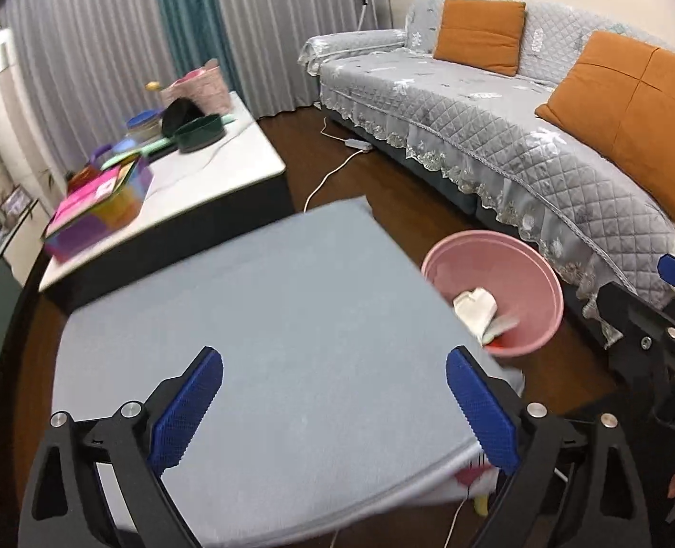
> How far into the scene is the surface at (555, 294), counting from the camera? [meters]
0.38 meters.
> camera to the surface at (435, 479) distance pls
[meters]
0.23 meters.
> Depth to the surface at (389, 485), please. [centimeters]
23 centimeters.
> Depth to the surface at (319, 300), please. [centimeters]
40 centimeters.
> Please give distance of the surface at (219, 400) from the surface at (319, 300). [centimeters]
19 centimeters.
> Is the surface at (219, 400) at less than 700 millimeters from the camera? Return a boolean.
True
